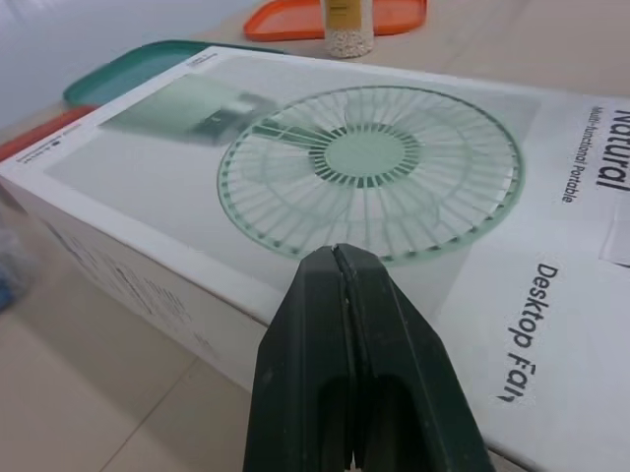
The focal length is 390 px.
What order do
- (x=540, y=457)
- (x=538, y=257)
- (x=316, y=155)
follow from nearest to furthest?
(x=540, y=457) → (x=538, y=257) → (x=316, y=155)

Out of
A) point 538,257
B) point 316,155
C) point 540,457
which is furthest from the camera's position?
point 316,155

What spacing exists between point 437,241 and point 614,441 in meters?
0.061

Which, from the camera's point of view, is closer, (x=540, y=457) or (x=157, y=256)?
(x=540, y=457)

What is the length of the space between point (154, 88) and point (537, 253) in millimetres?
200

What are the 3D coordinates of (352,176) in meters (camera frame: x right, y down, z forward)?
(0.013, -0.022, 0.139)

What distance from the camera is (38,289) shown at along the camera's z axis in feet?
0.771

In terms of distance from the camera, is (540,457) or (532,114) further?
(532,114)

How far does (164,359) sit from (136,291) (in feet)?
0.126

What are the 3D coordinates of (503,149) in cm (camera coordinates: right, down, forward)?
(6.9, -3.2, 14.1)

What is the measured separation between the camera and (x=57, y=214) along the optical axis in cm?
15.9

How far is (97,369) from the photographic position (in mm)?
189

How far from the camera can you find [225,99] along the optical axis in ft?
0.621

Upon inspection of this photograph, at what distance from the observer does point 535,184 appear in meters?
0.128

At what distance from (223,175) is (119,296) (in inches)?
4.19

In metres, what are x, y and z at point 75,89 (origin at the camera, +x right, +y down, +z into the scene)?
(-0.293, -0.180, 0.465)

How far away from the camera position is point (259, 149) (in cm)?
15.6

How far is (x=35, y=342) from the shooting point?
0.207 m

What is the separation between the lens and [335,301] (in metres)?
0.071

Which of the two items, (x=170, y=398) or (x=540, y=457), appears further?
(x=170, y=398)

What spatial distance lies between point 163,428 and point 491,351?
5.50 inches

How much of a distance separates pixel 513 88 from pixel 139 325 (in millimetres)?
218

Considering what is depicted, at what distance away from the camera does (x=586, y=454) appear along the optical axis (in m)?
0.077
